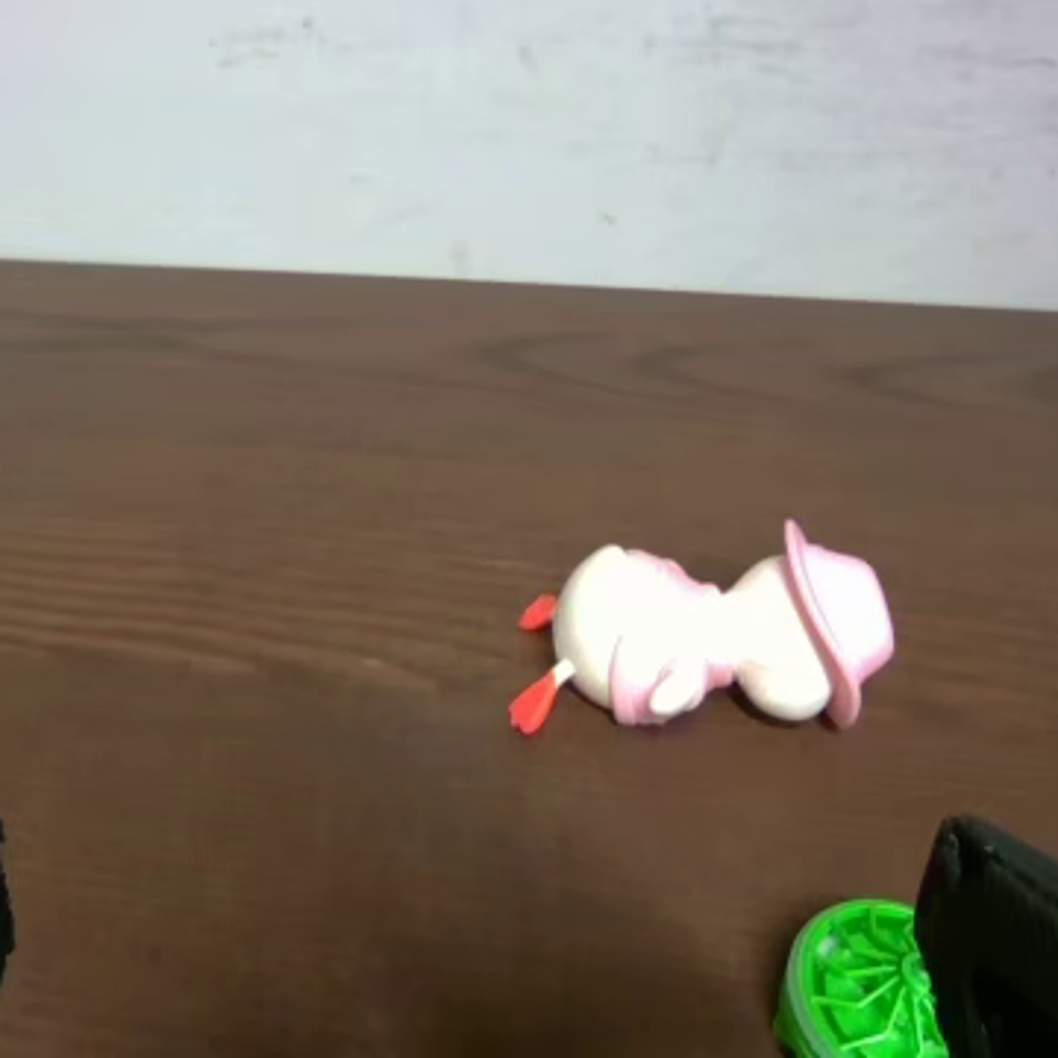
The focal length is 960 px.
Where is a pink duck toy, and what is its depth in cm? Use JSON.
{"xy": [709, 636], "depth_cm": 30.1}
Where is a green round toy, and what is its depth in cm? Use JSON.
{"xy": [862, 985], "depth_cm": 22.1}
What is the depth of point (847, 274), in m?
0.56
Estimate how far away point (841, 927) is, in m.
0.23
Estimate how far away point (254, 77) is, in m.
0.54
